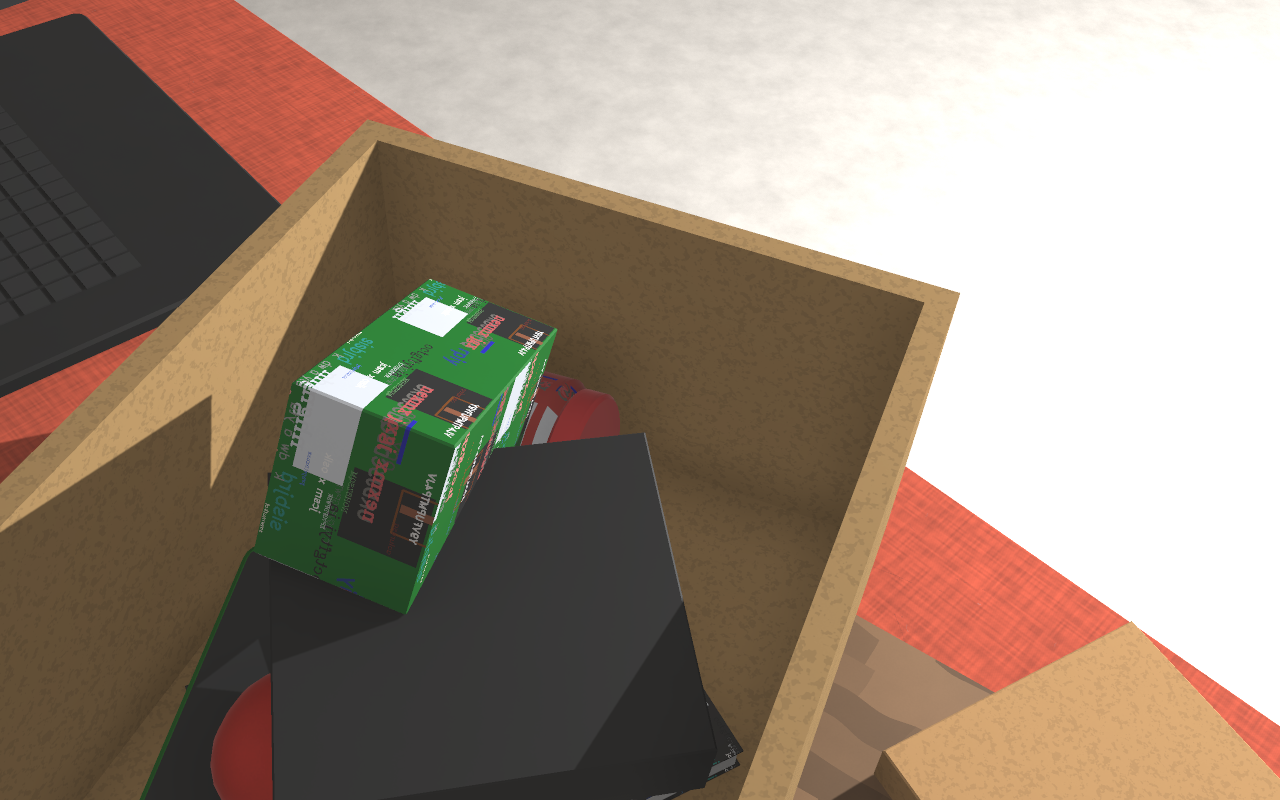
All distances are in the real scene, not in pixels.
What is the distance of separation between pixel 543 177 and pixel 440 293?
0.309ft

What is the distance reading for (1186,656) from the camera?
1437mm

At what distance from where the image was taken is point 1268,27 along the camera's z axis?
2.445m

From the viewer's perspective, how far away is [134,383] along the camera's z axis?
49.2cm

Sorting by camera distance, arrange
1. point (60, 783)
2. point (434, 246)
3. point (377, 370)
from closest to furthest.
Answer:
point (377, 370) < point (60, 783) < point (434, 246)

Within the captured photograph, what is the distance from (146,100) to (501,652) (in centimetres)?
61.8

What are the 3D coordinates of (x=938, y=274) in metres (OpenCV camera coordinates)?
(0.448, -0.188, 1.881)

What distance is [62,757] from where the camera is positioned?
0.523 m

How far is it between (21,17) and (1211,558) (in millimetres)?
1400

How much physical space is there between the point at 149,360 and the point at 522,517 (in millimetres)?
164

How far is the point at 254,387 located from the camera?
57.5 centimetres

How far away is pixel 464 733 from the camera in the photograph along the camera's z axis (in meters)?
0.432

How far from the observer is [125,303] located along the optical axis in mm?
751

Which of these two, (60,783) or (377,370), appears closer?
(377,370)

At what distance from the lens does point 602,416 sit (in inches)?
24.57

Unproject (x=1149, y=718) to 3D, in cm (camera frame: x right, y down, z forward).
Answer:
(23.5, 14.7, 57.8)

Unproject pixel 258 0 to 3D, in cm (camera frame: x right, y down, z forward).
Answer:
(-70.7, -74.0, 232.0)

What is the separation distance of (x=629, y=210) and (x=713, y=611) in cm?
20.5

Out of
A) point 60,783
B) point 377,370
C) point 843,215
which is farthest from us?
point 843,215

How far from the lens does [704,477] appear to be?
68.8 centimetres

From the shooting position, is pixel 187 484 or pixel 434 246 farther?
pixel 434 246

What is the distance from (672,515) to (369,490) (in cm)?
26.1
